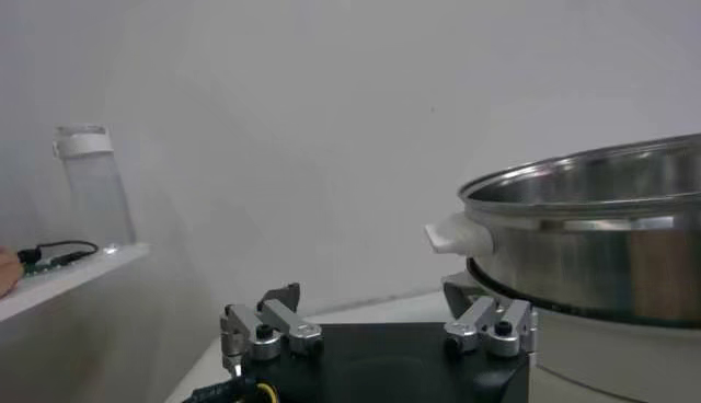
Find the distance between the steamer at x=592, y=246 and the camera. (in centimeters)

21.0

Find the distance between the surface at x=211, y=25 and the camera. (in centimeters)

62.4

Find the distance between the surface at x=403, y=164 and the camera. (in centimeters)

64.4

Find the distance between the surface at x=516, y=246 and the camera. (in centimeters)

25.6

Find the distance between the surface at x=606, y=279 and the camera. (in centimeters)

20.9

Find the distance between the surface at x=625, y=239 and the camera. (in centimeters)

19.8

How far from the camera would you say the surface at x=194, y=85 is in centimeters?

63.8

